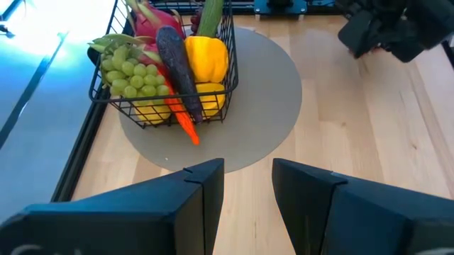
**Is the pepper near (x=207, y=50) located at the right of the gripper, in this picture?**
no

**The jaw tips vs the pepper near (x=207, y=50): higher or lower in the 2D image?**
In the 2D image, the jaw tips appear lower than the pepper near (x=207, y=50).

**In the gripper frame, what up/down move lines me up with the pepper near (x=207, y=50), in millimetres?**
In gripper coordinates, the vertical correction needed to align with the pepper near (x=207, y=50) is 50 millimetres up.

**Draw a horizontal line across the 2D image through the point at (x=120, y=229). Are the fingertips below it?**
No.

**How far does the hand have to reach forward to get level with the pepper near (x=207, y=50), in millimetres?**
Estimated 306 millimetres.

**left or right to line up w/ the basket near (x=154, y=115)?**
Left, that's it.

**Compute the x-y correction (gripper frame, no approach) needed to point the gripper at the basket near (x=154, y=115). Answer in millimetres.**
Move 144 millimetres to the left and 61 millimetres down.

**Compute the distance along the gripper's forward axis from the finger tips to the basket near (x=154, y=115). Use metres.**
0.300 metres.

